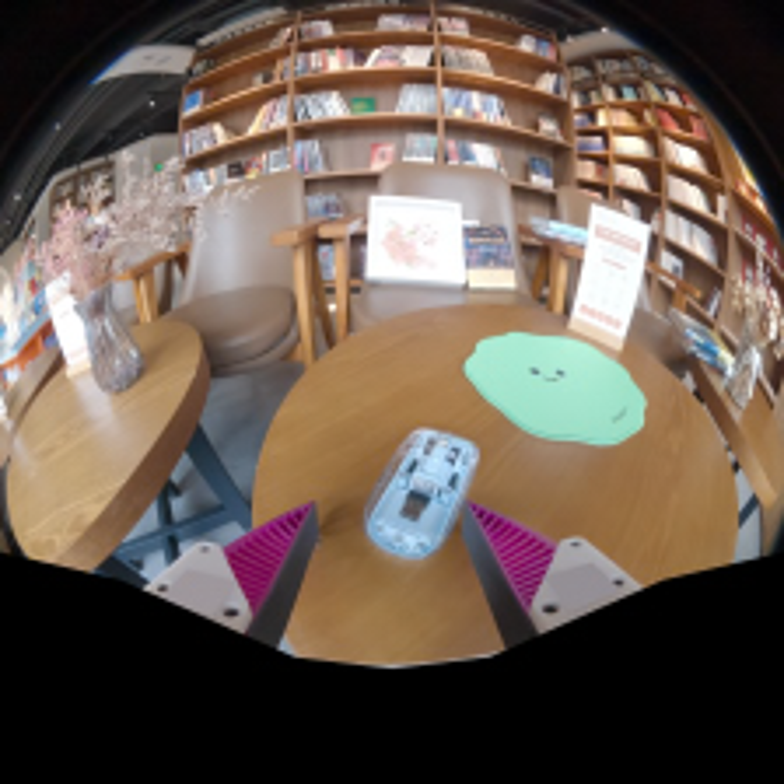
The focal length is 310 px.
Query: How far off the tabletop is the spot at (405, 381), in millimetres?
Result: 0 mm
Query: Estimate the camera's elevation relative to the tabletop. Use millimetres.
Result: 198 mm
